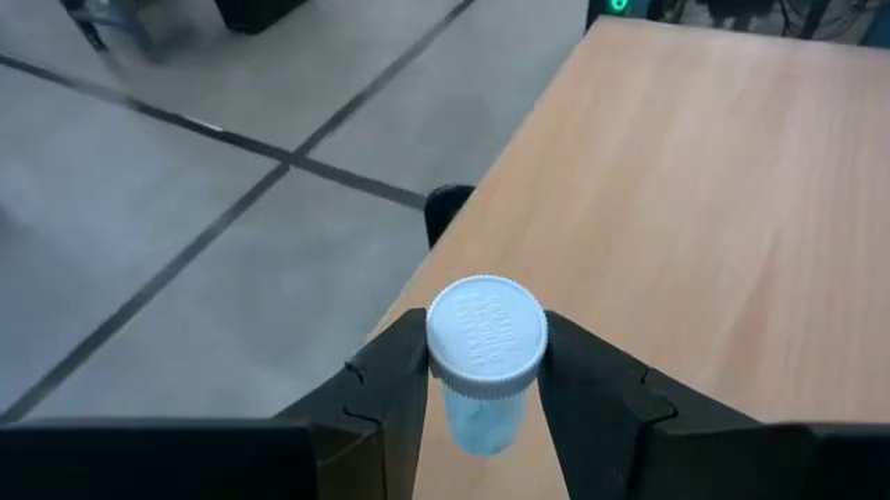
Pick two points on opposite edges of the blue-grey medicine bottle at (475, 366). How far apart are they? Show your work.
Physical size: about 2.2 cm
Opposite edges: (434, 374), (542, 354)
Size in pixels = sqrt((542 - 434)^2 + (374 - 354)^2) = 110 px
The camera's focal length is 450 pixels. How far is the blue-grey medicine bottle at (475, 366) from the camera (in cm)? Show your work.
Distance from the camera = focal length * physical size / size in pixels = 450 * 2.2 / 110 = 9.0 cm
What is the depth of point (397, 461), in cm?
6.6
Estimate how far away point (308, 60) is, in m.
2.482
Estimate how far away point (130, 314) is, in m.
1.493
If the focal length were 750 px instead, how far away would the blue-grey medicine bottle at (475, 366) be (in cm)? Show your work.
Distance from the camera = focal length * physical size / size in pixels = 750 * 2.2 / 110 = 15.0 cm
